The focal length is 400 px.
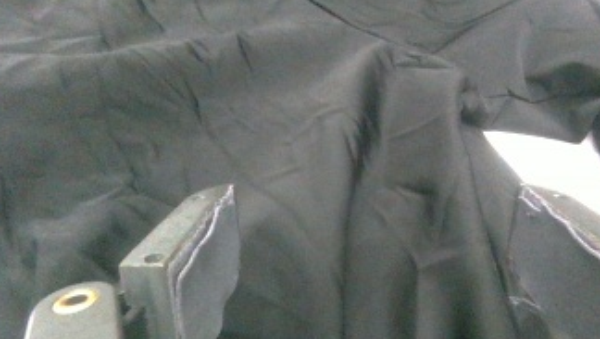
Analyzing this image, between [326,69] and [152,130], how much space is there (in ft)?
0.260

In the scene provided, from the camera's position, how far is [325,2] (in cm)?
20.6

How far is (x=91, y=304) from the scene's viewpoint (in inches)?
2.50

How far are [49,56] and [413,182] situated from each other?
0.460 feet

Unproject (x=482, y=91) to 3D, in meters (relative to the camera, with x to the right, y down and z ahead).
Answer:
(0.092, -0.039, 0.197)

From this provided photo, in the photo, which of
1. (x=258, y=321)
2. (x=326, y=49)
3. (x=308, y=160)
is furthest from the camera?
(x=326, y=49)

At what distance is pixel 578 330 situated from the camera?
67 mm

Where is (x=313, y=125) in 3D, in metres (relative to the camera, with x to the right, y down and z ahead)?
(0.006, -0.018, 0.168)

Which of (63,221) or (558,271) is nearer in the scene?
(558,271)

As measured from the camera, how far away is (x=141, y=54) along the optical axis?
0.532 ft

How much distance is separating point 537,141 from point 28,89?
0.704 feet

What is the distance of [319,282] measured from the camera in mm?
136

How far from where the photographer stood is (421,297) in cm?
13.6

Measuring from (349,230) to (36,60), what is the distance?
124 mm

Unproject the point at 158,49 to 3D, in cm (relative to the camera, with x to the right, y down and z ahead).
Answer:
(-5.5, -4.7, 16.6)

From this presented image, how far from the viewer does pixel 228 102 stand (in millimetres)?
172

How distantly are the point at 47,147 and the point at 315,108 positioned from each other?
100 millimetres

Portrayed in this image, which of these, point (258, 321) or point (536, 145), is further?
point (536, 145)

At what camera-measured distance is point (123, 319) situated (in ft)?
0.207

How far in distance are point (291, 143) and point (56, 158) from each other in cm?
8.3

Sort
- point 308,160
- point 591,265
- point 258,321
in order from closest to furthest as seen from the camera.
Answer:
point 591,265
point 258,321
point 308,160

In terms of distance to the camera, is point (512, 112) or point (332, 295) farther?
point (512, 112)

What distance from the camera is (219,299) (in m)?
0.087
